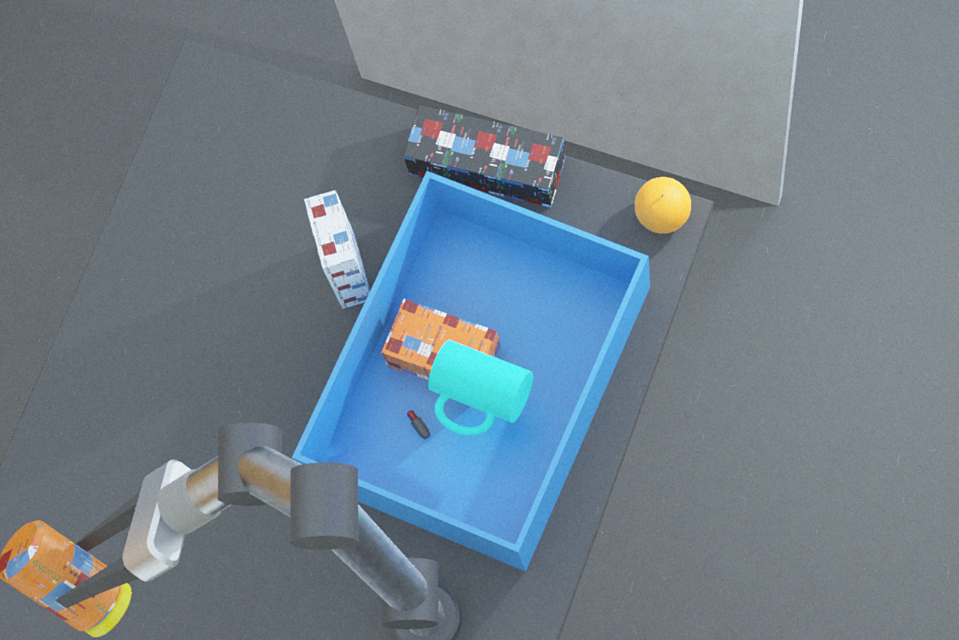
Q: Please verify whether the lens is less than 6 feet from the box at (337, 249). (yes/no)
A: No.
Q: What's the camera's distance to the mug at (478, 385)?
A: 8.8 feet.
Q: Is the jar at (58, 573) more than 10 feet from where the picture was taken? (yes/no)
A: No.
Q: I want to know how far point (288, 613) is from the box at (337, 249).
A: 1.5 feet.
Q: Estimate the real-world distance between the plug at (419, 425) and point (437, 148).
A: 1.2 feet.
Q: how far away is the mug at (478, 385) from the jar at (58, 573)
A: 1.9 feet.
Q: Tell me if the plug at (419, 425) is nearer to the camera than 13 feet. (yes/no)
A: Yes.
